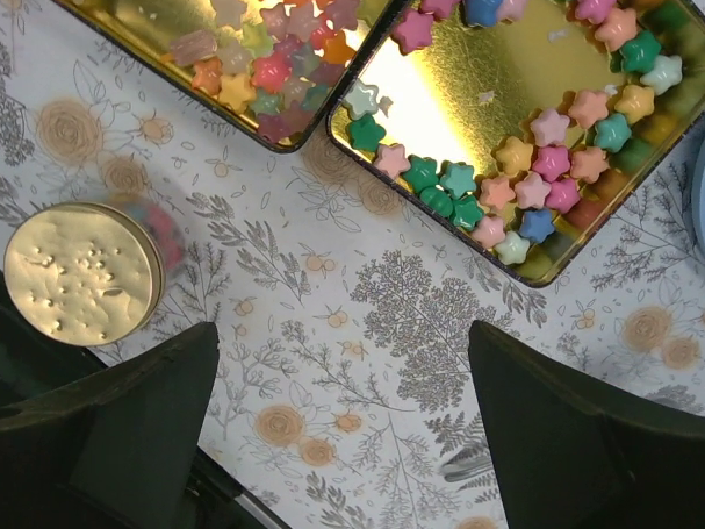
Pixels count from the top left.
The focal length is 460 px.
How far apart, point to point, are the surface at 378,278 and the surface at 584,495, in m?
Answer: about 0.260m
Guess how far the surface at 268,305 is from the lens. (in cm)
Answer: about 33.5cm
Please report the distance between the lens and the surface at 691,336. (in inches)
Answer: about 14.4in
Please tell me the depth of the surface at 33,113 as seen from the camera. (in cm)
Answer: about 28.5cm
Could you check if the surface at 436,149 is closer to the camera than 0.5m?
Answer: yes
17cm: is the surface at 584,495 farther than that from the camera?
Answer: no
